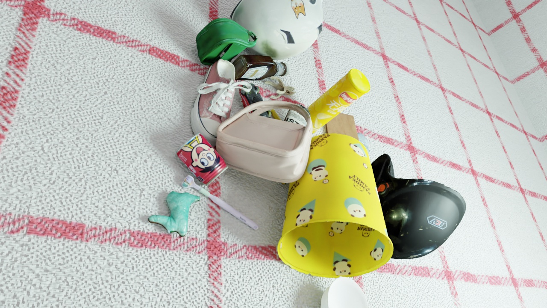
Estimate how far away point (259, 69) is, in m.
1.028
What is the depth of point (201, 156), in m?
0.772
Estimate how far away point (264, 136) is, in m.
0.831
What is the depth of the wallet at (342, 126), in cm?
116.9
